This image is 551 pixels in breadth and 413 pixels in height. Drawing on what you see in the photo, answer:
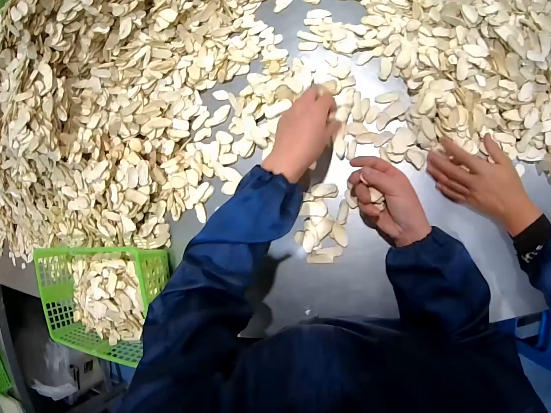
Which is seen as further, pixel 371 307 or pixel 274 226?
pixel 371 307

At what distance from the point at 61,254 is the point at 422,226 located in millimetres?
716

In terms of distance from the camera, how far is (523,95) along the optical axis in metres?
0.325

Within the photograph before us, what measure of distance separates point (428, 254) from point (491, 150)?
0.165 metres

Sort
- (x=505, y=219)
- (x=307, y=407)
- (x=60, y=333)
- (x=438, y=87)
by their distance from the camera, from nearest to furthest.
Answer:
(x=307, y=407)
(x=505, y=219)
(x=438, y=87)
(x=60, y=333)

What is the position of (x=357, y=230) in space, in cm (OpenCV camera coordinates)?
(12.2, 3.6, 43.9)

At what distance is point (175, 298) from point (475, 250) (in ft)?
1.389

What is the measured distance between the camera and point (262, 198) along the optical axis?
0.352m

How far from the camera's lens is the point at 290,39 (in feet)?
1.555

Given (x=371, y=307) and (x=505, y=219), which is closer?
(x=505, y=219)

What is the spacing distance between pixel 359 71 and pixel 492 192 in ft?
0.918

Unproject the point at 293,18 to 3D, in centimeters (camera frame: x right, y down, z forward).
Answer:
(3.3, -34.2, 47.6)

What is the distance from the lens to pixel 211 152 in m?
0.493

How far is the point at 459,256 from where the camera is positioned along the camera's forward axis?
0.342 m

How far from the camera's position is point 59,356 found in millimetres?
1088

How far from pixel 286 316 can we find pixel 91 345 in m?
0.407

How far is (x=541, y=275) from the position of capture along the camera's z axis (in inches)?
11.24

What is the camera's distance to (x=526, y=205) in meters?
0.311

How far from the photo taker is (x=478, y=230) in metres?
0.385

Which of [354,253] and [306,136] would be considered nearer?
[306,136]

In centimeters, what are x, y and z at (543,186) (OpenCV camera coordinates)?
(43.7, -2.9, 34.9)

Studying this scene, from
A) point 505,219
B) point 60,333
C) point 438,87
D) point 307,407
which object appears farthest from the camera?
point 60,333

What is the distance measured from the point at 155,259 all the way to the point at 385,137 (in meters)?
0.420
